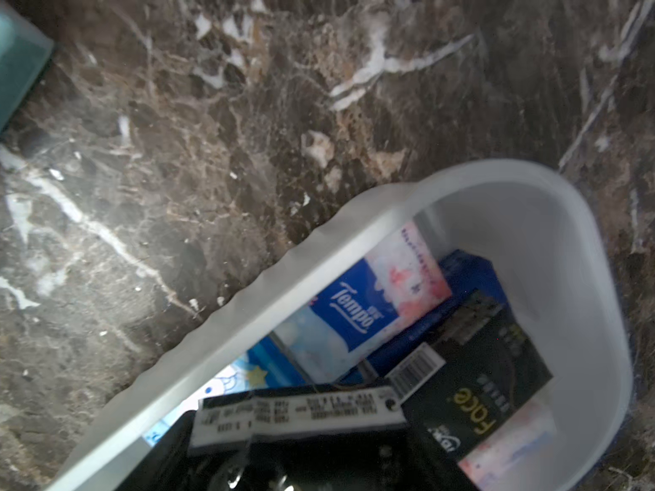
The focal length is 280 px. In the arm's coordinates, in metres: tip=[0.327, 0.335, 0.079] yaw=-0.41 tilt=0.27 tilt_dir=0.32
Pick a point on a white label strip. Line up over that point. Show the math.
White label strip: at (296, 415)
Where the gripper would land: (295, 421)
Error right in the picture: about -0.002 m
Error up in the picture: about 0.011 m
Picture right, in the arm's axes = (cos(yaw), sin(yaw)) = (cos(-0.41), sin(-0.41)) = (0.917, -0.399)
Picture up, in the arm's axes = (-sin(yaw), cos(yaw)) = (0.399, 0.917)
Move = error right * picture right + error up * picture up = -0.002 * (0.917, -0.399) + 0.011 * (0.399, 0.917) = (0.003, 0.011) m
Goal = tip + move = (0.327, 0.335) + (0.003, 0.011) = (0.330, 0.346) m
Length of the move = sqrt(0.003^2 + 0.011^2) = 0.011 m
Lined up before the move (within 0.02 m)? 0.011 < 0.02, so yes
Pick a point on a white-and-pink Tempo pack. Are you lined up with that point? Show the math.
White-and-pink Tempo pack: at (366, 306)
Where the gripper would land: (295, 421)
Error right in the picture: about 0.035 m
Error up in the picture: about 0.024 m
Picture right, in the arm's axes = (cos(yaw), sin(yaw)) = (cos(-0.41), sin(-0.41)) = (0.917, -0.399)
Picture up, in the arm's axes = (-sin(yaw), cos(yaw)) = (0.399, 0.917)
Move = error right * picture right + error up * picture up = 0.035 * (0.917, -0.399) + 0.024 * (0.399, 0.917) = (0.042, 0.008) m
Goal = tip + move = (0.327, 0.335) + (0.042, 0.008) = (0.369, 0.343) m
Length of the move = sqrt(0.042^2 + 0.008^2) = 0.043 m
Lined up (within 0.02 m)? 0.043 >= 0.02, so no
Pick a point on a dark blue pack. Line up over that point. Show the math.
Dark blue pack: at (466, 271)
Where the gripper would land: (295, 421)
Error right in the picture: about 0.091 m
Error up in the picture: about 0.032 m
Picture right, in the arm's axes = (cos(yaw), sin(yaw)) = (cos(-0.41), sin(-0.41)) = (0.917, -0.399)
Picture up, in the arm's axes = (-sin(yaw), cos(yaw)) = (0.399, 0.917)
Move = error right * picture right + error up * picture up = 0.091 * (0.917, -0.399) + 0.032 * (0.399, 0.917) = (0.096, -0.007) m
Goal = tip + move = (0.327, 0.335) + (0.096, -0.007) = (0.423, 0.328) m
Length of the move = sqrt(0.096^2 + (-0.007)^2) = 0.096 m
Lined up before the move (within 0.02 m)? 0.096 >= 0.02, so no
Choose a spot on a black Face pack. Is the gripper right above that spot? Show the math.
Black Face pack: at (479, 393)
Where the gripper would land: (295, 421)
Error right in the picture: about 0.077 m
Error up in the picture: about -0.006 m (as if seen from straight overhead; perspective puts the point's pixel above the landing spot)
Picture right, in the arm's axes = (cos(yaw), sin(yaw)) = (cos(-0.41), sin(-0.41)) = (0.917, -0.399)
Picture up, in the arm's axes = (-sin(yaw), cos(yaw)) = (0.399, 0.917)
Move = error right * picture right + error up * picture up = 0.077 * (0.917, -0.399) + (-0.006) * (0.399, 0.917) = (0.068, -0.036) m
Goal = tip + move = (0.327, 0.335) + (0.068, -0.036) = (0.395, 0.299) m
Length of the move = sqrt(0.068^2 + (-0.036)^2) = 0.077 m
Lined up (within 0.02 m)? 0.077 >= 0.02, so no
